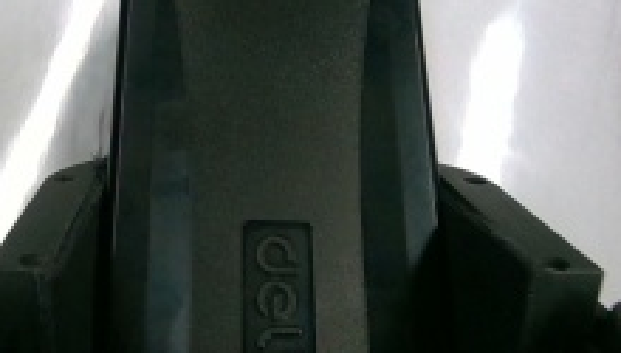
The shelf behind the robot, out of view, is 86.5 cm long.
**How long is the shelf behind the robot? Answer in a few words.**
86.5 cm

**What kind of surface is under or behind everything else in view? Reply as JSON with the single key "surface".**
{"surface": "shiny pale grey surface"}

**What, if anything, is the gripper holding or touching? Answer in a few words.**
A dark object with embossed letters

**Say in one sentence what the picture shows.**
A close-up of a black object with raised lettering, with a dark gripper jaw on each side, over a shiny pale surface.

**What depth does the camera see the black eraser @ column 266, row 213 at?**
Roughly 8.0cm.

